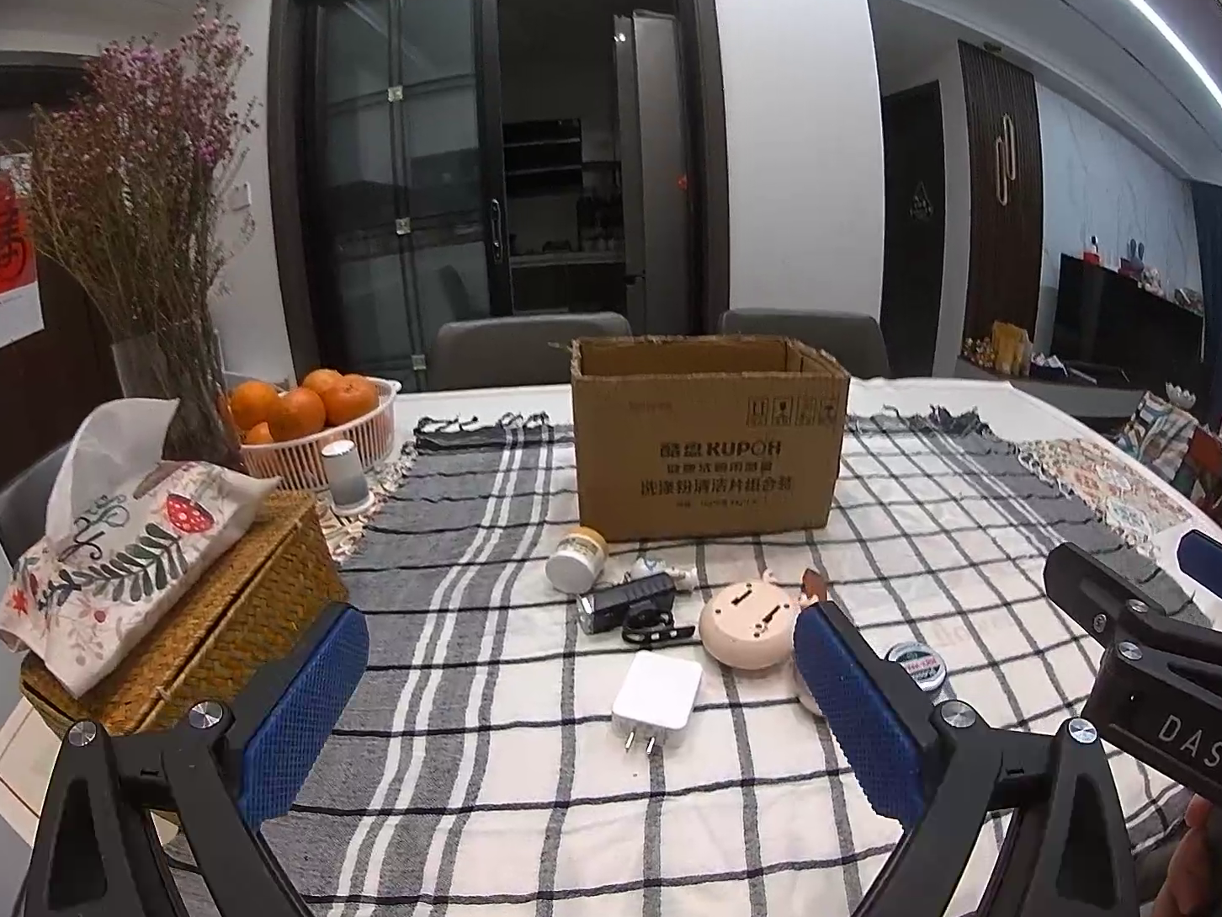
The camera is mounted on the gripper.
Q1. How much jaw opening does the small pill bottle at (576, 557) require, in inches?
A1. Best guess: 1.5 inches.

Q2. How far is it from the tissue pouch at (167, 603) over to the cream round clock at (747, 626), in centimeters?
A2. Close to 36.1 centimeters.

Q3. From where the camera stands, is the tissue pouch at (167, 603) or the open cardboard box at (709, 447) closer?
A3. The tissue pouch, by the look of it.

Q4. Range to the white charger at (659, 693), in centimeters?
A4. It's about 27.7 centimeters away.

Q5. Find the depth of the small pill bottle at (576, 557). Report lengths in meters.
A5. It's 0.381 meters away.

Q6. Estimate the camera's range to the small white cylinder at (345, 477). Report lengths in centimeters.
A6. Its depth is about 50.6 centimeters.

